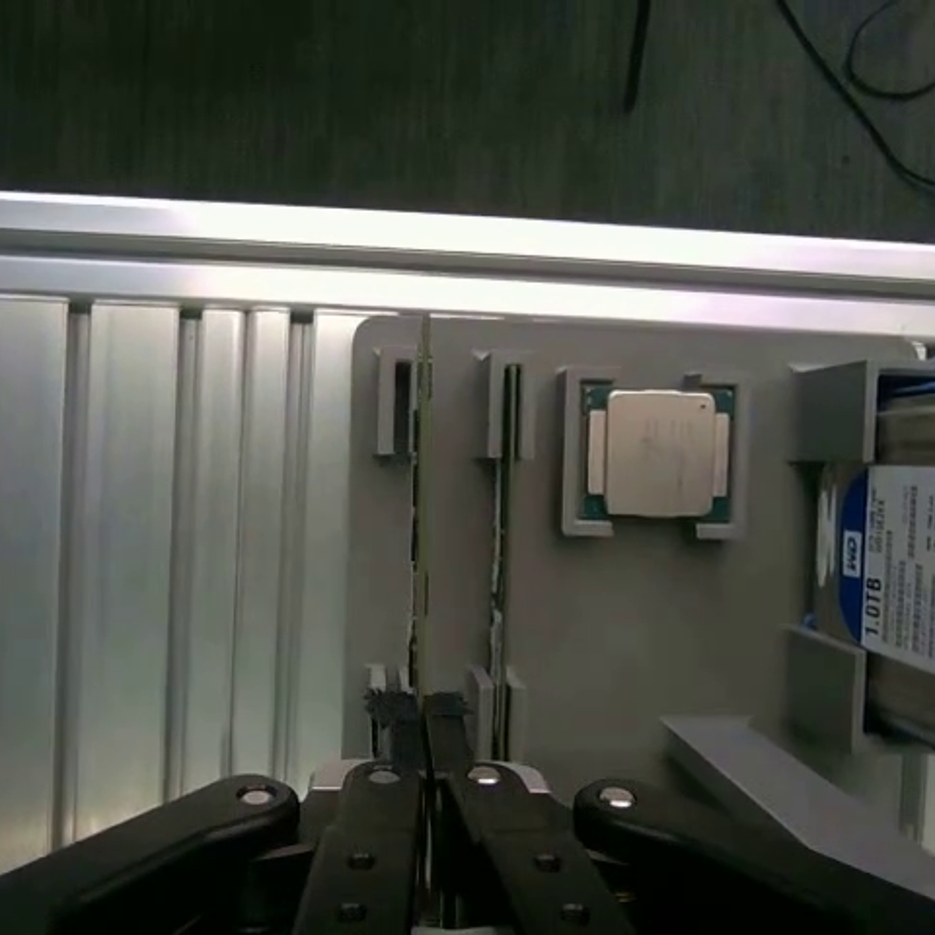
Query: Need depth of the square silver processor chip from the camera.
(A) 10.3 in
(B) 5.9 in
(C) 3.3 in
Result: A
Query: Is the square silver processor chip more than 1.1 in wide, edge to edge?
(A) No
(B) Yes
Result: B
